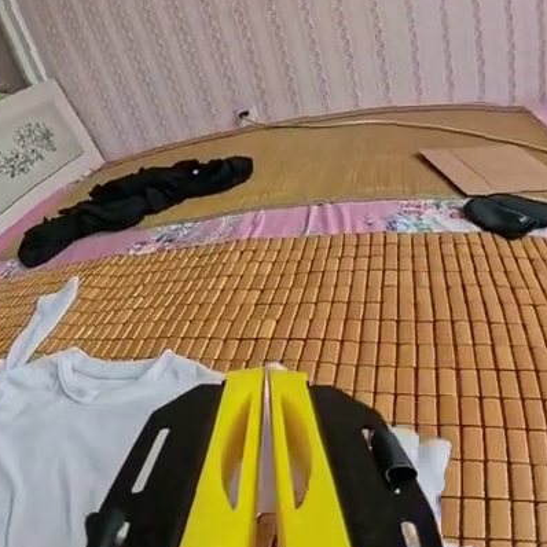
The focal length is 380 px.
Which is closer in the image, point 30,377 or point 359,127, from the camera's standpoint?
point 30,377

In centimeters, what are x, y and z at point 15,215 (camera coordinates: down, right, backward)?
(-30.9, -110.1, -147.6)

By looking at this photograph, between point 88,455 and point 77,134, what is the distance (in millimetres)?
1831

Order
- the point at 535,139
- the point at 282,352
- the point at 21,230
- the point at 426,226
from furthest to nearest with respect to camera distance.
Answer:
the point at 21,230 → the point at 535,139 → the point at 426,226 → the point at 282,352

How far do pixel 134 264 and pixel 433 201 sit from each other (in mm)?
658

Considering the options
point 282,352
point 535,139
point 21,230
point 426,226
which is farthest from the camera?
point 21,230

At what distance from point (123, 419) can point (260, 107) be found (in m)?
1.50

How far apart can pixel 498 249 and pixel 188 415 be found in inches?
26.03

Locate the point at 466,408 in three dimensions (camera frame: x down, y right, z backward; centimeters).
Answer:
(14.1, 21.9, -38.1)

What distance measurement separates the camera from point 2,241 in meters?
1.34

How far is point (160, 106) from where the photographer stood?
1.72 meters

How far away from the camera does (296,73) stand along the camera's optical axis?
1.52 metres

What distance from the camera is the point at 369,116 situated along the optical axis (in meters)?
1.39

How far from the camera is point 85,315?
0.72 metres

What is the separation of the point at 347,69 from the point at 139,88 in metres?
0.92

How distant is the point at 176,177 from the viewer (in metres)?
1.16

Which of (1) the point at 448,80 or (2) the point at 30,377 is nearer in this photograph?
(2) the point at 30,377

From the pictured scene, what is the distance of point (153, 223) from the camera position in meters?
1.02

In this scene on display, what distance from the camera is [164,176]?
45.57 inches

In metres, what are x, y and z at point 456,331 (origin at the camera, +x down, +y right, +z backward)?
(0.068, 0.244, -0.477)

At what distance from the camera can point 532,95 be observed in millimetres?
1302

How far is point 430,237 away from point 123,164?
1.51m
